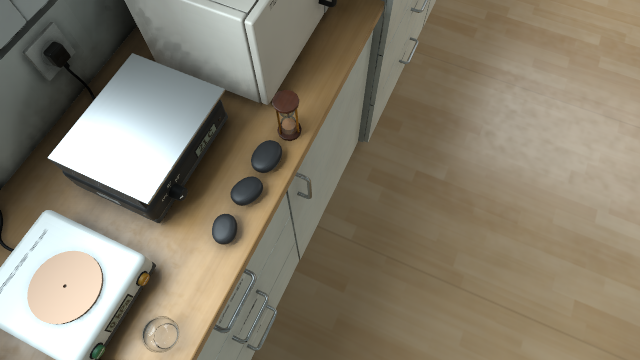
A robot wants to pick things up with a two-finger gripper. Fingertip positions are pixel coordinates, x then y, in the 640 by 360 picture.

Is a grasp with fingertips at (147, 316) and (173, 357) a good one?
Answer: Yes

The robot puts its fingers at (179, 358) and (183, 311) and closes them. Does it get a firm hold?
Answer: No

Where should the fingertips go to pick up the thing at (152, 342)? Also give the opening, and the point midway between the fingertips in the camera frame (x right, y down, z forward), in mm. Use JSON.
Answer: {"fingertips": [[152, 359], [172, 311]], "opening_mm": 78, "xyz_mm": [-262, 258, 739]}

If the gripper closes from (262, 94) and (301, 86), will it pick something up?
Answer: No

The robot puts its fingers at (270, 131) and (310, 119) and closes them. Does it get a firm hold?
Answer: No

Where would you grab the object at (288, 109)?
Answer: [[268, 112], [304, 108]]

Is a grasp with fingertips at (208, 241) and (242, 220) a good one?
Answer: Yes

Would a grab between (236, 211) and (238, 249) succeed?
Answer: No

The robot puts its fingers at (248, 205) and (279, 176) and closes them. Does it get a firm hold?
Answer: No

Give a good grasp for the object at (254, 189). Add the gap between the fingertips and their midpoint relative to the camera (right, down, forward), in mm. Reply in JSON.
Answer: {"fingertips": [[227, 200], [267, 185]], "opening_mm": 85, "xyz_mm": [-143, 25, 877]}

